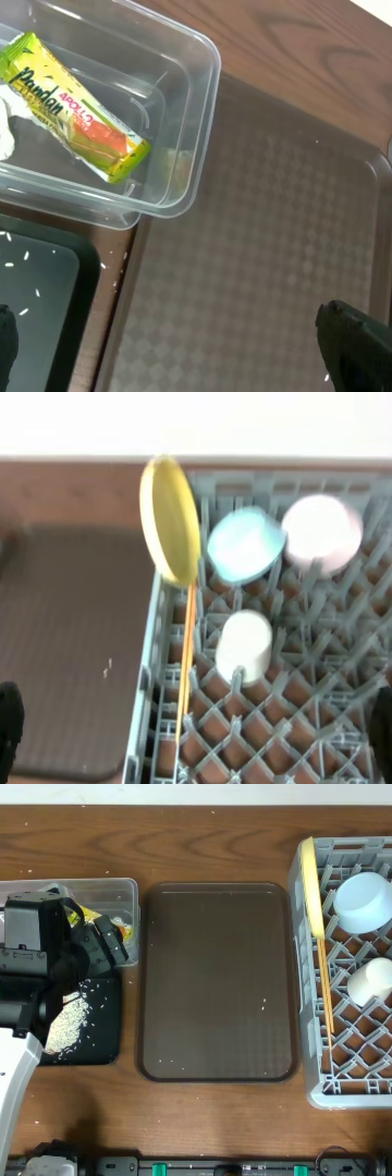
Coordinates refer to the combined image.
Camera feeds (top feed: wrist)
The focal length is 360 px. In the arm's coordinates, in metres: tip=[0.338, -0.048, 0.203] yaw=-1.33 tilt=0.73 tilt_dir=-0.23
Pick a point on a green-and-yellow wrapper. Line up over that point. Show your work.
Green-and-yellow wrapper: pixel (70, 107)
Going straight down, the gripper lands at: (65, 280)
Error right in the image ≈ -0.008 m
Error up in the image ≈ 0.139 m
Image right, in the arm's axes = (cos(yaw), sin(yaw)) = (cos(-1.33), sin(-1.33)) = (0.238, -0.971)
Image up, in the arm's axes = (-sin(yaw), cos(yaw)) = (0.971, 0.238)
Move = error right · image right + error up · image up = -0.008 · (0.238, -0.971) + 0.139 · (0.971, 0.238) = (0.133, 0.041) m
Goal = tip + move = (0.338, -0.048) + (0.133, 0.041) = (0.471, -0.007) m
Length of the move = √(0.133² + 0.041²) = 0.139 m
Lined up before the move (within 0.02 m)? 0.139 ≥ 0.02, so no
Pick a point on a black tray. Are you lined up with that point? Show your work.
Black tray: pixel (49, 294)
Going straight down, the gripper lands at: (65, 280)
Error right in the image ≈ -0.012 m
Error up in the image ≈ -0.011 m
Image right, in the arm's axes = (cos(yaw), sin(yaw)) = (cos(-1.33), sin(-1.33)) = (0.238, -0.971)
Image up, in the arm's axes = (-sin(yaw), cos(yaw)) = (0.971, 0.238)
Move = error right · image right + error up · image up = -0.012 · (0.238, -0.971) + (-0.011) · (0.971, 0.238) = (-0.014, 0.009) m
Goal = tip + move = (0.338, -0.048) + (-0.014, 0.009) = (0.324, -0.039) m
Length of the move = √((-0.014)² + 0.009²) = 0.017 m
Lined up (within 0.02 m)? 0.017 < 0.02, so yes
